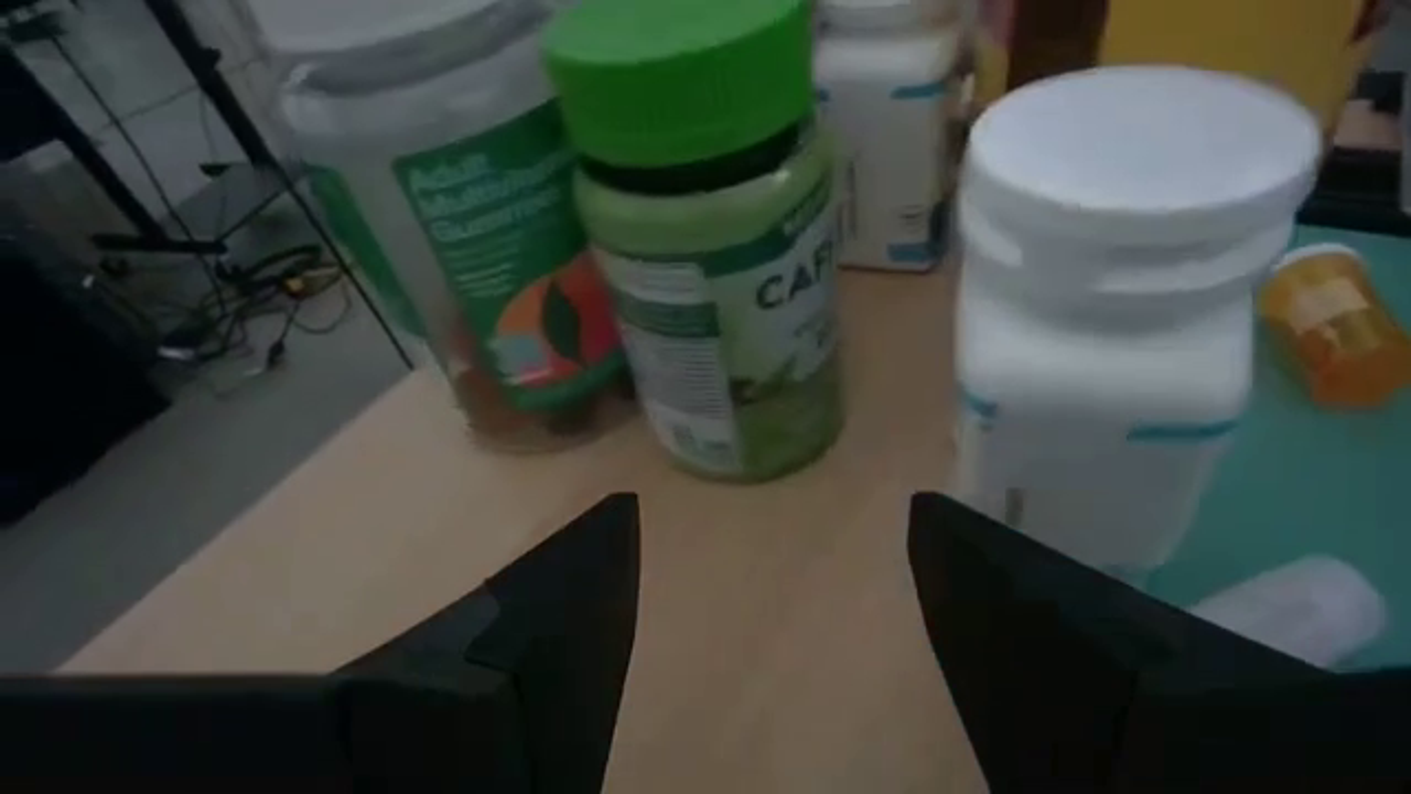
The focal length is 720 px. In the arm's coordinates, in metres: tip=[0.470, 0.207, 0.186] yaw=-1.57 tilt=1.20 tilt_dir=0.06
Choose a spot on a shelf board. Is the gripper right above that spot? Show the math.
Shelf board: at (728, 640)
Going straight down, the gripper lands at: (800, 657)
Error right in the image ≈ -0.014 m
Error up in the image ≈ 0.005 m
Image right, in the arm's axes = (cos(yaw), sin(yaw)) = (cos(-1.57), sin(-1.57)) = (0.001, -1.000)
Image up, in the arm's axes = (-sin(yaw), cos(yaw)) = (1.000, 0.001)
Move = error right * image right + error up * image up = -0.014 * (0.001, -1.000) + 0.005 * (1.000, 0.001) = (0.005, 0.014) m
Goal = tip + move = (0.470, 0.207) + (0.005, 0.014) = (0.475, 0.221) m
Length of the move = sqrt(0.005^2 + 0.014^2) = 0.015 m
Lined up (within 0.02 m)? 0.015 < 0.02, so yes
